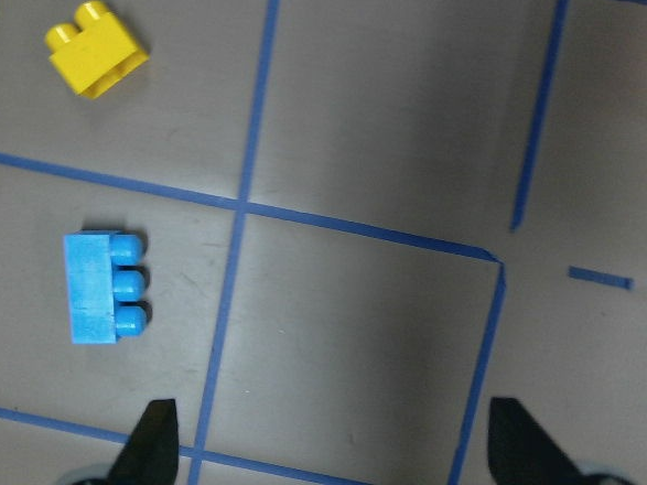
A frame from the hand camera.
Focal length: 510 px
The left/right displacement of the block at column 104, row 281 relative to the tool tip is 0.178 m to the left.
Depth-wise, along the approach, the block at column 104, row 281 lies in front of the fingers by 0.270 m.
